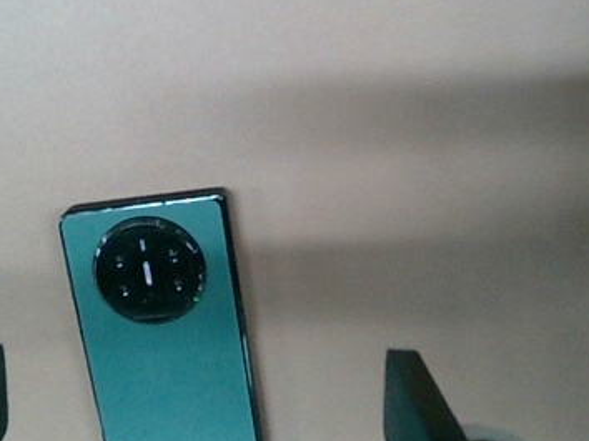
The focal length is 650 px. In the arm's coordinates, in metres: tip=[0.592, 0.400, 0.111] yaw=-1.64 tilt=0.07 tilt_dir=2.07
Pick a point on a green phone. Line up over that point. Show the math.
Green phone: at (167, 370)
Spot straight below the gripper: (229, 237)
Error right in the image ~ -0.028 m
Error up in the image ~ -0.060 m
Image right, in the arm's axes = (cos(yaw), sin(yaw)) = (cos(-1.64), sin(-1.64)) = (-0.069, -0.998)
Image up, in the arm's axes = (-sin(yaw), cos(yaw)) = (0.998, -0.069)
Move = error right * image right + error up * image up = -0.028 * (-0.069, -0.998) + (-0.060) * (0.998, -0.069) = (-0.058, 0.032) m
Target = tip + move = (0.592, 0.400) + (-0.058, 0.032) = (0.534, 0.432) m
Distance to move = sqrt((-0.058)**2 + 0.032**2) = 0.066 m
Already lined up (within 0.02 m)? 0.066 >= 0.02, so no
